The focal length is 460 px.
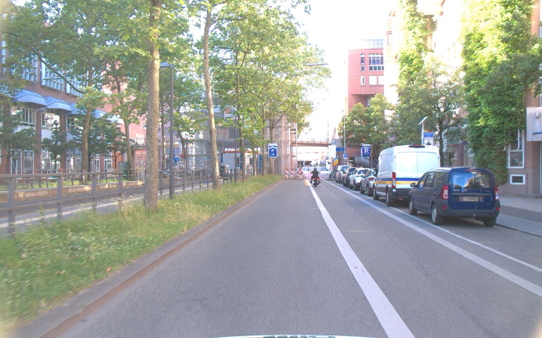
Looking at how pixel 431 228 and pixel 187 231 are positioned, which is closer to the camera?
pixel 187 231

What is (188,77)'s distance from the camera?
2220 inches

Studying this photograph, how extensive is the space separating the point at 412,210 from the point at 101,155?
59.7m

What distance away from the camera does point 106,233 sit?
8.26 meters

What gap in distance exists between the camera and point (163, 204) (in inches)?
530

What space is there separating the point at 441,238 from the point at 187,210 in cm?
658

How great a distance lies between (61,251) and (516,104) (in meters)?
24.2

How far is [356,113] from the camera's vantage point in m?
59.9

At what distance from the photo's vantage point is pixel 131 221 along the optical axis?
1022 centimetres

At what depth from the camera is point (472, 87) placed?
27139 millimetres

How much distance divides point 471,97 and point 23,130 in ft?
141

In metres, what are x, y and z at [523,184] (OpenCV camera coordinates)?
(13.34, 0.95, 24.53)

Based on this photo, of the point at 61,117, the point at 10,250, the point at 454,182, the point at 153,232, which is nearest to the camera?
the point at 10,250

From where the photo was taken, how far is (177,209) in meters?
12.1

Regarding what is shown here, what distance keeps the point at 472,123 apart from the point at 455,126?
15.0ft

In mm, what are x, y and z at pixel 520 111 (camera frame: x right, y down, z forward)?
(12957, -2789, 24120)

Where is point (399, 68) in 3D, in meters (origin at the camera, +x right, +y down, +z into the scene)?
(13.08, -9.84, 47.93)

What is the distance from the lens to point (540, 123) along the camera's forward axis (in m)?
22.9

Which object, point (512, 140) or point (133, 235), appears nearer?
point (133, 235)

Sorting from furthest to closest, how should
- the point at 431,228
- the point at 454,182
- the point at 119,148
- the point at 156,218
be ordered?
the point at 119,148
the point at 454,182
the point at 431,228
the point at 156,218

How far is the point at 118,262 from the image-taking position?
643 cm

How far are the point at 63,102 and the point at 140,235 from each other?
51.1m
